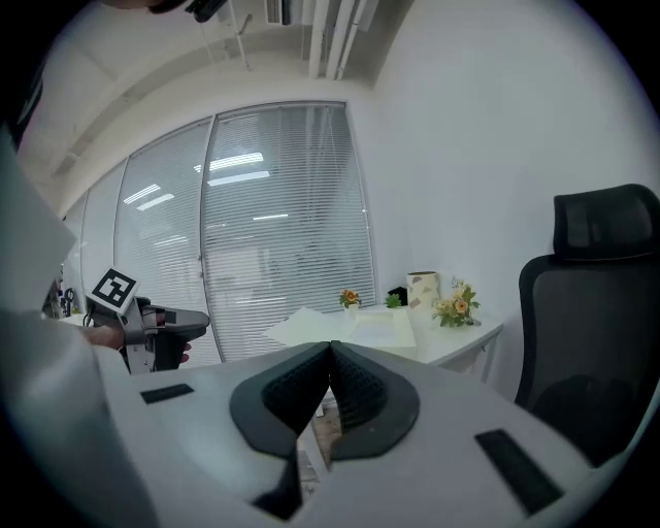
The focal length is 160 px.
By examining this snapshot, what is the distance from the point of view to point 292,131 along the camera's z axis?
0.920 m

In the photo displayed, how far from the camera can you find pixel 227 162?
0.841 m

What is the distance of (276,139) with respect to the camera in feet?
2.955

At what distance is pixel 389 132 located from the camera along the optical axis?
0.950 meters

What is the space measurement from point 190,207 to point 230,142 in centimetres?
54.9

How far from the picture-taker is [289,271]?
900 mm

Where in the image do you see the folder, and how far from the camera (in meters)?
(335, 325), 0.667 meters

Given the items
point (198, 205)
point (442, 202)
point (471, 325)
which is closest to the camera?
point (471, 325)

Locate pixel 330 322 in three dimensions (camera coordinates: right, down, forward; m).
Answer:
(-0.003, 0.274, 0.691)

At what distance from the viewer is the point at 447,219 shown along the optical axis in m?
0.657

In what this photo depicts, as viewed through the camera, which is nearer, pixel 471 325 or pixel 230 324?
pixel 471 325

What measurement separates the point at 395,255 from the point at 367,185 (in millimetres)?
495

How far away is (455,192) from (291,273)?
3.146ft

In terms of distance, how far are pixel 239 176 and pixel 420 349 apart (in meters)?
1.285

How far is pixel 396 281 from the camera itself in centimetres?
95.7

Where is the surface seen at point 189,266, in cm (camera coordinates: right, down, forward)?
(-88.2, 2.3, 77.2)

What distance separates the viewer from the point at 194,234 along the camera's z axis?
78.0cm

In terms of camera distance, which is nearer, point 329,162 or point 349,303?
point 349,303
